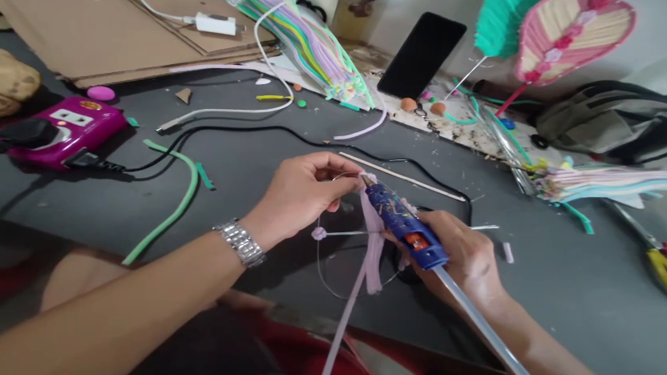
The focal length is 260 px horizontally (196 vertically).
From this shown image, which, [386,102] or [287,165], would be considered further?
[386,102]

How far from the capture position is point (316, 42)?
14.09 inches

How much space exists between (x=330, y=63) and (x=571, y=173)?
1.392 feet

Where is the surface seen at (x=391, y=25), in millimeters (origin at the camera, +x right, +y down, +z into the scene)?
(112, -416, 456)

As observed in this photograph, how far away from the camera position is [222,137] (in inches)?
12.83

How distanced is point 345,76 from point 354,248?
31.2 cm

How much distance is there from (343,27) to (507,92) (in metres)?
0.356

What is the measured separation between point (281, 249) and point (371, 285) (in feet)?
0.347

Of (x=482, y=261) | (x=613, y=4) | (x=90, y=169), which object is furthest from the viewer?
(x=613, y=4)

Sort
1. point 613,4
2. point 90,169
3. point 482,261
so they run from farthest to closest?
point 613,4, point 90,169, point 482,261

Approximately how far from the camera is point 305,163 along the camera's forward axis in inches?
9.99

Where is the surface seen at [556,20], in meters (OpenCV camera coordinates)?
(0.331, -0.328, 0.349)

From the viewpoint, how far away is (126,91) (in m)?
0.320

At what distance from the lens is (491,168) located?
16.85 inches

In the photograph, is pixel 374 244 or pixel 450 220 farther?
pixel 374 244

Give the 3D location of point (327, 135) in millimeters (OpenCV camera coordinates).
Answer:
(-9, -100, 366)

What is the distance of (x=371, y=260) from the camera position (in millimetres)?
285

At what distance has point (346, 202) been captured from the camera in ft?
1.067

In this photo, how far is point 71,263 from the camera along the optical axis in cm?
28.2

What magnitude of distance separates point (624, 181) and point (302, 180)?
53.6 centimetres

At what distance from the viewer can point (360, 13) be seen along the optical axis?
1.385 feet

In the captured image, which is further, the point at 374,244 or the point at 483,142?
the point at 483,142

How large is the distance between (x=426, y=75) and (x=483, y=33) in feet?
0.378
